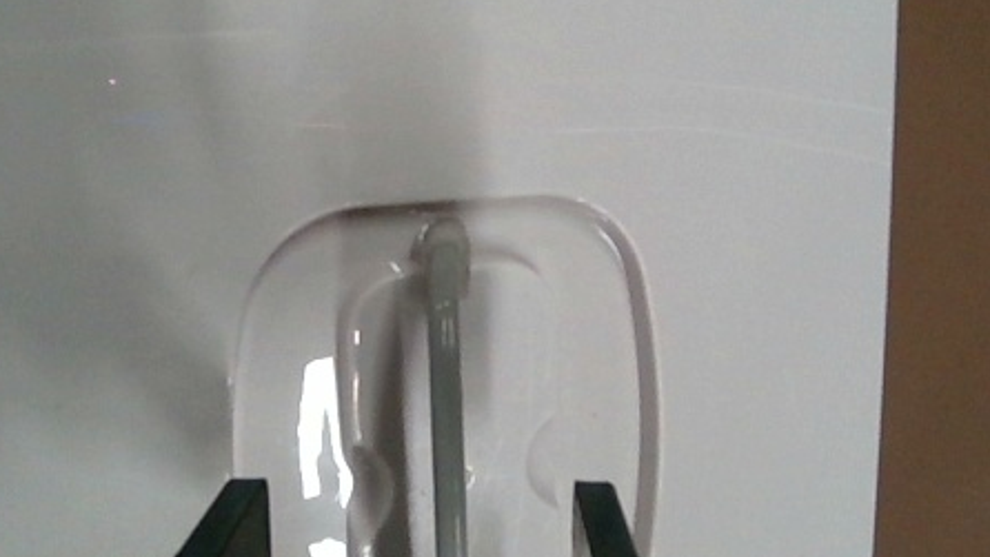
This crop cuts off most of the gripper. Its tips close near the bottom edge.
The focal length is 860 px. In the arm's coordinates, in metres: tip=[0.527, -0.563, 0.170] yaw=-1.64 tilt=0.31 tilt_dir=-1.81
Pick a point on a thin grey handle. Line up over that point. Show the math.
Thin grey handle: at (449, 462)
Going straight down, the gripper lands at: (388, 490)
Gap right in the picture ≈ 0.011 m
Gap up in the picture ≈ 0.009 m
Picture right, in the arm's axes = (cos(yaw), sin(yaw)) = (cos(-1.64), sin(-1.64)) = (-0.069, -0.998)
Picture up, in the arm's axes = (-sin(yaw), cos(yaw)) = (0.998, -0.069)
Move = gap right × picture right + gap up × picture up = 0.011 × (-0.069, -0.998) + 0.009 × (0.998, -0.069) = (0.008, -0.012) m
New position = tip + move = (0.527, -0.563) + (0.008, -0.012) = (0.535, -0.575) m
Length of the move = √(0.008² + (-0.012)²) = 0.014 m
Already lined up (within 0.02 m)? 0.014 < 0.02, so yes
